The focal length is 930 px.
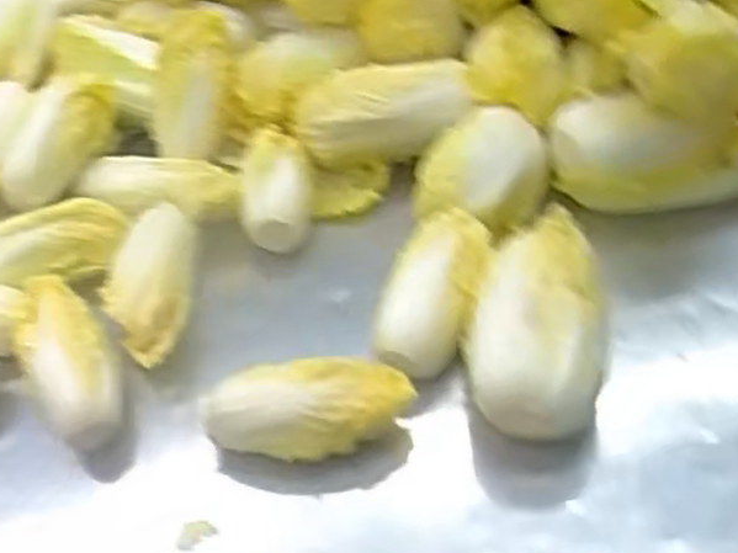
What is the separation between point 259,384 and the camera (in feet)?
1.71

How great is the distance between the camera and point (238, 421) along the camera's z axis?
51.3 centimetres

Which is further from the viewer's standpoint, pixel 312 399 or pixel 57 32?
pixel 57 32

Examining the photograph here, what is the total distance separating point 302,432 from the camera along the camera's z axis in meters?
0.51

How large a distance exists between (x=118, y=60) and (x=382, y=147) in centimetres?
22.1

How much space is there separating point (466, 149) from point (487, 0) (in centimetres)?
14.4

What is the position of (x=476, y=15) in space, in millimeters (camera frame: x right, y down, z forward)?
(83, -201, 712)

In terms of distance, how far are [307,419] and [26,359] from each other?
17.5 centimetres

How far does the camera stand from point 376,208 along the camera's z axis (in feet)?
2.23

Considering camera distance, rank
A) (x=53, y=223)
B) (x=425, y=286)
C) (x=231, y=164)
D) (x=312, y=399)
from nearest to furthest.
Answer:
(x=312, y=399)
(x=425, y=286)
(x=53, y=223)
(x=231, y=164)

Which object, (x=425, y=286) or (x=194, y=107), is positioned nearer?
(x=425, y=286)

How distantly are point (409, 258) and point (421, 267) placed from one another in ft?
0.04

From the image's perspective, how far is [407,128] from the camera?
0.68 meters

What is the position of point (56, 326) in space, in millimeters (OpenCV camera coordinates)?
(-184, 30, 548)

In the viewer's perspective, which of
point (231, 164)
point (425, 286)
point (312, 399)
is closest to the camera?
point (312, 399)

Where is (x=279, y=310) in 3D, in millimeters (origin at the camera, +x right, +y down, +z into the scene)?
(-60, 23, 624)

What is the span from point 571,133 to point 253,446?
31.5cm

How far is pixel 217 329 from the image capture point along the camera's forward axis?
0.61 meters

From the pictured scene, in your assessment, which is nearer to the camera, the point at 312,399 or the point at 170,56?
the point at 312,399

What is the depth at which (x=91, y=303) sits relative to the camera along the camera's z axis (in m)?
0.58

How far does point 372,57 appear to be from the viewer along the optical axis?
0.70 metres

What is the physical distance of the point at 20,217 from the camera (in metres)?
0.63

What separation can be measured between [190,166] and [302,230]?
0.10 m
